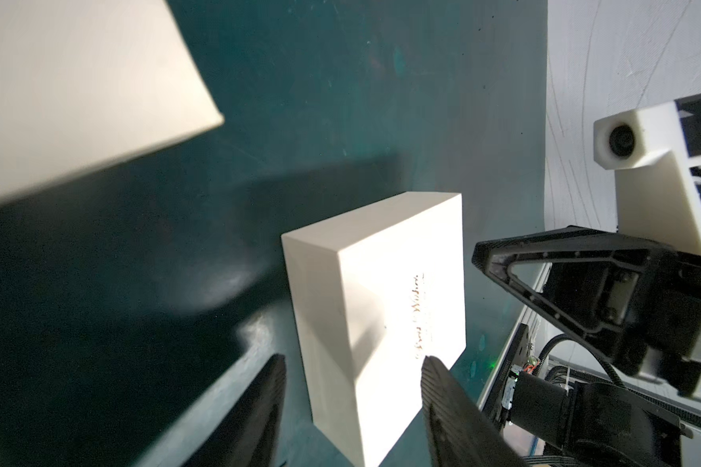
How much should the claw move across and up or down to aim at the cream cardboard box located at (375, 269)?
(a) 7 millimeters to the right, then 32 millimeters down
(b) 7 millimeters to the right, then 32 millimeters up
b
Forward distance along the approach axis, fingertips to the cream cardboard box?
13 millimeters.
